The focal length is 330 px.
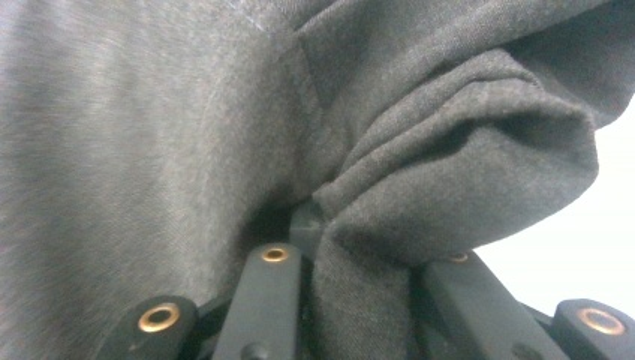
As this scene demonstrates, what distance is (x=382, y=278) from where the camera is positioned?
0.223 feet

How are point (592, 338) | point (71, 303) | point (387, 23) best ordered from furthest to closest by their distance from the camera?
1. point (71, 303)
2. point (387, 23)
3. point (592, 338)

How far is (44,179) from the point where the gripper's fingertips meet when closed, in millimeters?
109

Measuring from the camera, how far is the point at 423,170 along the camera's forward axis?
61mm

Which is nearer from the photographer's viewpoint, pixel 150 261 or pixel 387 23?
pixel 387 23

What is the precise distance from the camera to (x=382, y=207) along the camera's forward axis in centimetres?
6.3

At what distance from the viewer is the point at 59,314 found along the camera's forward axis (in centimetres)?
10.3

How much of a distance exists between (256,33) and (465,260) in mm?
72

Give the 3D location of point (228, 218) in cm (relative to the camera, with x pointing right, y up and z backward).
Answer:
(-2.4, -1.0, -8.8)

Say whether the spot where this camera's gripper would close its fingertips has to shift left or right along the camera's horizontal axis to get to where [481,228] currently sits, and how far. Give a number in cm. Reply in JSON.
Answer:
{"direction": "right", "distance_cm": 2.2}

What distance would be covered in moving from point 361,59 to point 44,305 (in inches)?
4.84

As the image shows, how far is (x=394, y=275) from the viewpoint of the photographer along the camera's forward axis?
69mm

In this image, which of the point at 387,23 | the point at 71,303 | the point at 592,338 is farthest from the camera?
the point at 71,303

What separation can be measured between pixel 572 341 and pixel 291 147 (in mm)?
68

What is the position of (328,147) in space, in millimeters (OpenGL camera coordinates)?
(3, 8, -86)

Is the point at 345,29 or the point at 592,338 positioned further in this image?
the point at 345,29

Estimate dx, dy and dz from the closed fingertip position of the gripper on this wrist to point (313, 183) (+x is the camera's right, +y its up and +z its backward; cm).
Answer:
(-1.0, 0.5, 2.4)

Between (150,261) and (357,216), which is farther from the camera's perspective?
(150,261)

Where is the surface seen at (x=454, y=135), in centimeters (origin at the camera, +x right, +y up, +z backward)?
(2.6, 0.8, -6.1)

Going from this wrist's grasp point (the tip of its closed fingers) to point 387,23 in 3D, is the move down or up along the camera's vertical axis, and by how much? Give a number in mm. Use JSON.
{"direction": "up", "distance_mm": 43}

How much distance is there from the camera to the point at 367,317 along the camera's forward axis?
0.220 ft

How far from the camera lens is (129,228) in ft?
0.371

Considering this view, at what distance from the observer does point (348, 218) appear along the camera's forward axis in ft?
0.219

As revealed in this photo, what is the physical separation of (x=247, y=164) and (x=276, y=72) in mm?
24

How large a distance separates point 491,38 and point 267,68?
5.0 cm

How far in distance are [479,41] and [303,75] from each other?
0.133 ft

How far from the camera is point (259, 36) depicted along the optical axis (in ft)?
0.267
